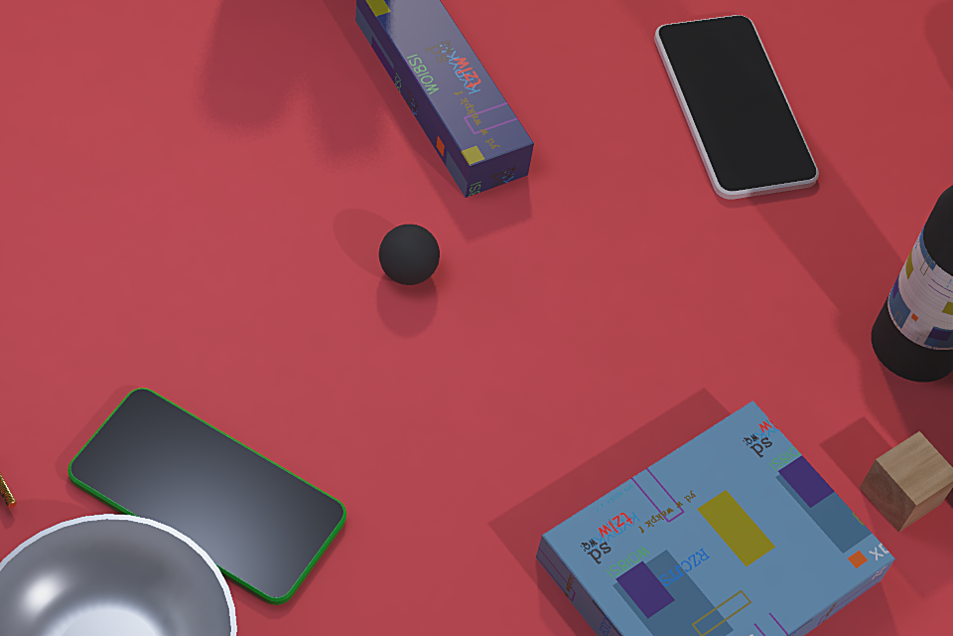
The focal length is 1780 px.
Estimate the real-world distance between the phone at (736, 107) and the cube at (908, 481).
32.2 centimeters.

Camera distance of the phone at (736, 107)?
126.9 centimeters.

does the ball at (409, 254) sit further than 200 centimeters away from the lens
Nope.

